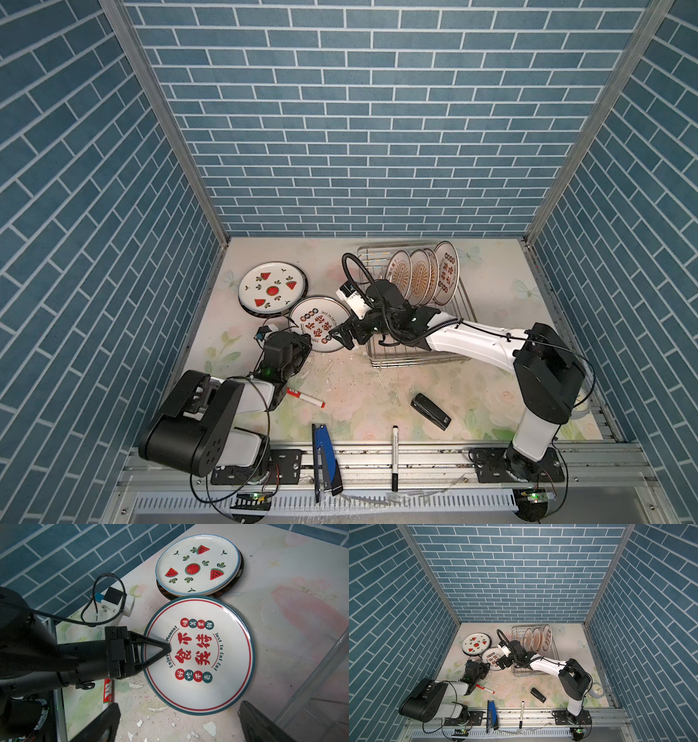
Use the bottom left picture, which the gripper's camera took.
Operator: Please report the distance between the fingertips and the lettered plate @ (x=204, y=656).
1. 63cm
2. 15cm
3. 128cm
4. 31cm
Robot: 2
